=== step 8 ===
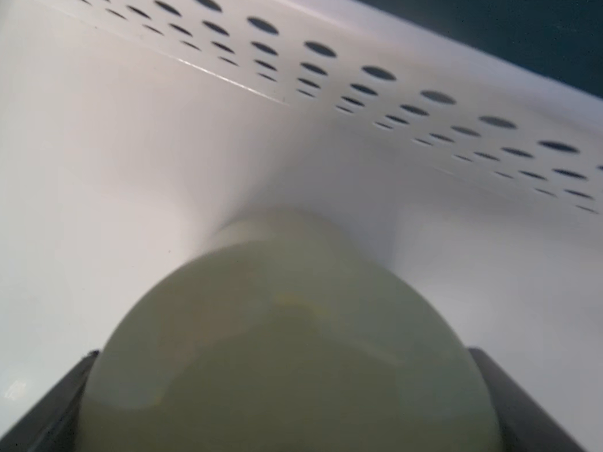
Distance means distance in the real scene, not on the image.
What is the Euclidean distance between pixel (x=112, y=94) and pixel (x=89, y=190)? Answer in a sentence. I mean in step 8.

A string stretched from pixel (x=112, y=94) to pixel (x=89, y=190) would measure 0.037 m.

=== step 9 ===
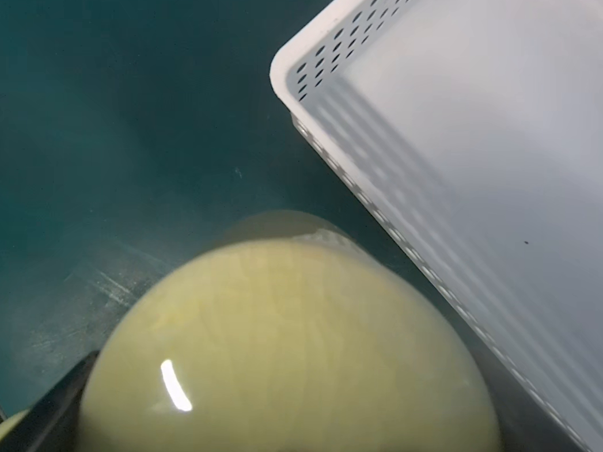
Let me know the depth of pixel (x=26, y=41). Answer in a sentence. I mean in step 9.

Looking through the camera, pixel (x=26, y=41) is about 0.282 m away.

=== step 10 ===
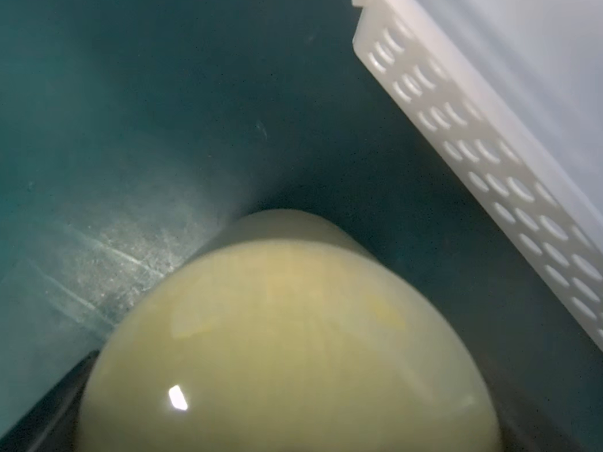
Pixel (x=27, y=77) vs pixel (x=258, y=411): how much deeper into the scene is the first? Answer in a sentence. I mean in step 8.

Pixel (x=27, y=77) sits deeper in the scene than pixel (x=258, y=411), by 0.074 m.

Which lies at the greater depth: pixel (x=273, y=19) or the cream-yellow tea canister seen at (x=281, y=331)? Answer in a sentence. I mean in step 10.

For pixel (x=273, y=19) versus the cream-yellow tea canister seen at (x=281, y=331), the deeper object is pixel (x=273, y=19).

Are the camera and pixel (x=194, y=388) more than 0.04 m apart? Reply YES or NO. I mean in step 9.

YES

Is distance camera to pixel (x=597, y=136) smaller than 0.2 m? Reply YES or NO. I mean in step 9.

NO

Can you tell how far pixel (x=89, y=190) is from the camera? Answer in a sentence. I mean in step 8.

The range from the camera to pixel (x=89, y=190) is 0.148 m.

